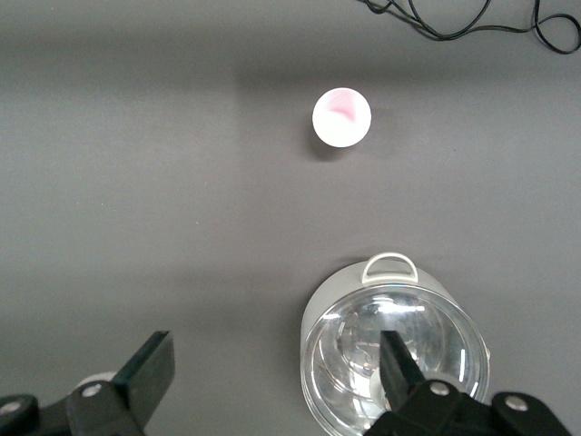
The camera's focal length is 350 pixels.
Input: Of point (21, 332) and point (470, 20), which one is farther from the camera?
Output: point (21, 332)
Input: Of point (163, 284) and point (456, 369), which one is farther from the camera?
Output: point (163, 284)
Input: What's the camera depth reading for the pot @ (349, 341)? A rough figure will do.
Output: 0.55m
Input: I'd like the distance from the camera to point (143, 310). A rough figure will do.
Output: 0.60m
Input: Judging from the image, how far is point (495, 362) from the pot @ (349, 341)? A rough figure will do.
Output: 0.25m
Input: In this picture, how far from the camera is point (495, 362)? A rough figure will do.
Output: 0.57m
